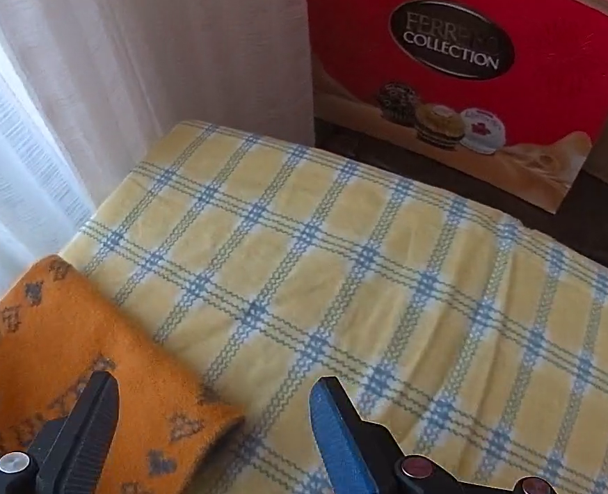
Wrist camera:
The depth of the cloth at (x=29, y=400) is 139 millimeters.
The depth of pixel (x=217, y=452) is 144 millimeters.
The depth of pixel (x=519, y=92) is 348 millimeters.
The depth of pixel (x=165, y=266) is 193 millimeters.
The depth of pixel (x=528, y=236) is 194 millimeters.
The depth of pixel (x=161, y=293) is 184 millimeters.
Relative to the camera, pixel (x=270, y=293) sits at a depth of 182 millimeters.
From the lens, pixel (x=60, y=89) is about 176 millimeters away.
